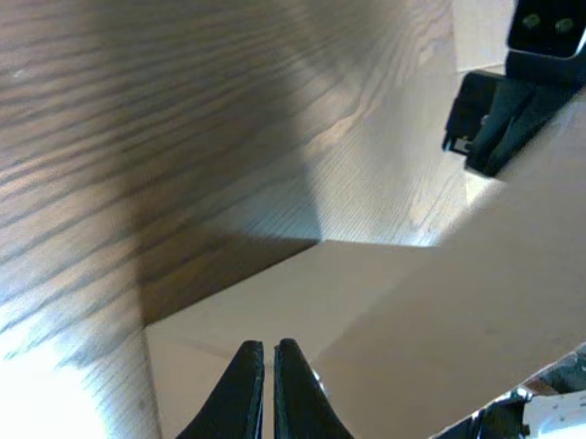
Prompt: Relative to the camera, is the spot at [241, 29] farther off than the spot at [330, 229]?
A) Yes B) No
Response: B) No

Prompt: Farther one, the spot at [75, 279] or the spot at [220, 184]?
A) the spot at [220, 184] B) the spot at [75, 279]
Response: A) the spot at [220, 184]

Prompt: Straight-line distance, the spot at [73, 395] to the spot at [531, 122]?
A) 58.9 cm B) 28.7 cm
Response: B) 28.7 cm

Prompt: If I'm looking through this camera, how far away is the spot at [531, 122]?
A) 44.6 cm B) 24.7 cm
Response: B) 24.7 cm

